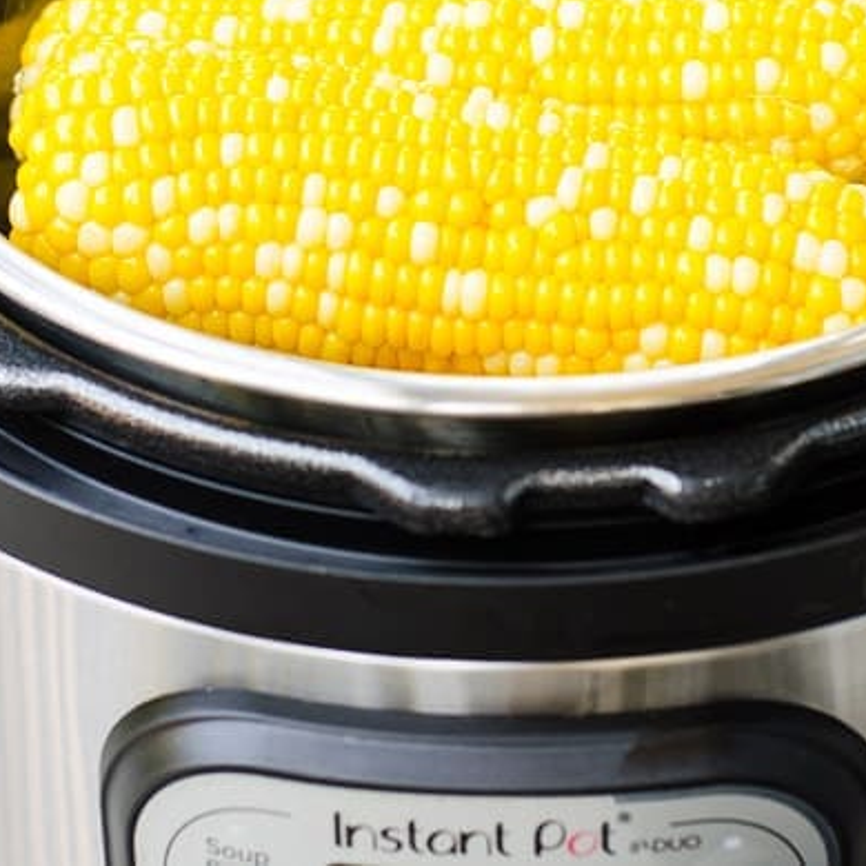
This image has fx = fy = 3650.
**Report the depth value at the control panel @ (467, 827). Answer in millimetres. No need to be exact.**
~633 millimetres

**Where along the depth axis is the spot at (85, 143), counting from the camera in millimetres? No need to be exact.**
~685 millimetres

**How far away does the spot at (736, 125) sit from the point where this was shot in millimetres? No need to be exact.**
~714 millimetres

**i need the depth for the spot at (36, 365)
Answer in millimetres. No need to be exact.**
~632 millimetres

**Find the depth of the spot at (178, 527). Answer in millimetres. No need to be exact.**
~624 millimetres

